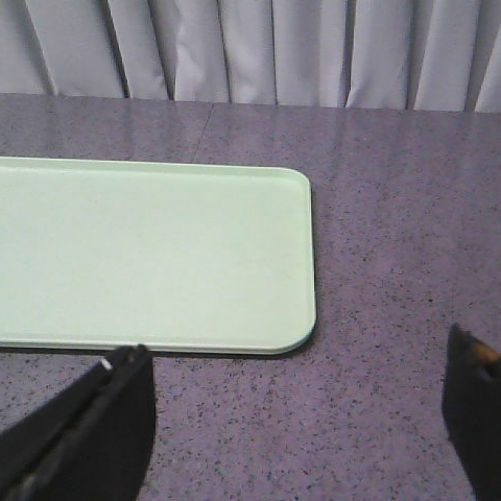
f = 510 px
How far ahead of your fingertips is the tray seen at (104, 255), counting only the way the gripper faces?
Looks like 317 mm.
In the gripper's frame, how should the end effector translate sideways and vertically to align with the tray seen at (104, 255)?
It's 163 mm to the left and 101 mm down in the gripper's frame.
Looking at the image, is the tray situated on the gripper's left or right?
The tray? left.
